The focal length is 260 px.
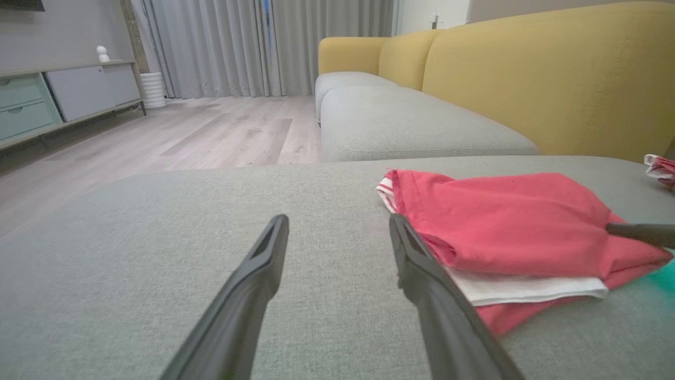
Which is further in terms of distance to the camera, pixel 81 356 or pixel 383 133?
pixel 383 133

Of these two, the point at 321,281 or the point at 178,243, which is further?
the point at 178,243

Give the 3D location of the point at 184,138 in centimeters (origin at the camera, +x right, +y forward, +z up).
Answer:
(-109.4, 182.4, 45.2)

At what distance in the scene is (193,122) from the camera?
220.5 centimetres

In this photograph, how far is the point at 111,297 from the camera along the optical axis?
19.4cm

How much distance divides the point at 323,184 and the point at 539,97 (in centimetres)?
73.8

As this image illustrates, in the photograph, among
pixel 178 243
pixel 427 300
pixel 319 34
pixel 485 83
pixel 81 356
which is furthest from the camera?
pixel 319 34

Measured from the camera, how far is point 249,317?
0.214 ft

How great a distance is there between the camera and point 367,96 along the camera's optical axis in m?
1.072

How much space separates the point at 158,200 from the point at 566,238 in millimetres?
440

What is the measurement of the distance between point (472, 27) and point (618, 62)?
0.727 meters

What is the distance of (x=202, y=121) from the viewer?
2.238m

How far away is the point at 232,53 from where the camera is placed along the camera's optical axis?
10.465 feet

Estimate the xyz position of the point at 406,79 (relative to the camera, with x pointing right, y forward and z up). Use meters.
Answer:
(0.469, 1.744, 0.826)

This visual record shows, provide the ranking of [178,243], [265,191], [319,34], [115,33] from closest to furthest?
[178,243], [265,191], [115,33], [319,34]

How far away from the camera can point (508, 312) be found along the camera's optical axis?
0.574 ft

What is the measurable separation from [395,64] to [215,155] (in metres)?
1.490

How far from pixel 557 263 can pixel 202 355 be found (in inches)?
9.46

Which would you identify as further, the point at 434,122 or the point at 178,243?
the point at 434,122

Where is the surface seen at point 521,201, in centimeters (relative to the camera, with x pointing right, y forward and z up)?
(17.2, 23.8, -0.1)

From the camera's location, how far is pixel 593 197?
23.9cm

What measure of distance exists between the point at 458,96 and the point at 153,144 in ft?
6.120

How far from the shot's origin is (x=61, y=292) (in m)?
0.199
